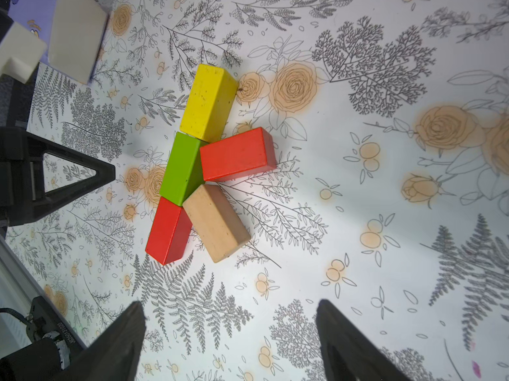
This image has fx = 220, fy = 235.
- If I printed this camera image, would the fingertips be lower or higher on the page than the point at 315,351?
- The fingertips are higher in the camera image.
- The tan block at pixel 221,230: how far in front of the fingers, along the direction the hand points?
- 3.4 in or so.
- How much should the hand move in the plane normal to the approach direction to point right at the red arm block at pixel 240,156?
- The gripper should go 0.4 in to the right and 1.2 in up.
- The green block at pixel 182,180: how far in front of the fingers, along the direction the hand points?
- 4.8 in or so.
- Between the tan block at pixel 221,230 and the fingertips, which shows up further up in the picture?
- In the picture, the tan block at pixel 221,230 appears further up.
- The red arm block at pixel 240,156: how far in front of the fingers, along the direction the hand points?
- 4.2 in or so.
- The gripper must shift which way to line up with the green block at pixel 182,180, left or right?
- Left, judging by the image.
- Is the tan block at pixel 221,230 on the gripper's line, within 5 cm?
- yes
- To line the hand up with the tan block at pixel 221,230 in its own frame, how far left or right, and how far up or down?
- Aligning the claw with the tan block at pixel 221,230 in gripper coordinates takes 0.3 in to the left and 0.9 in down.
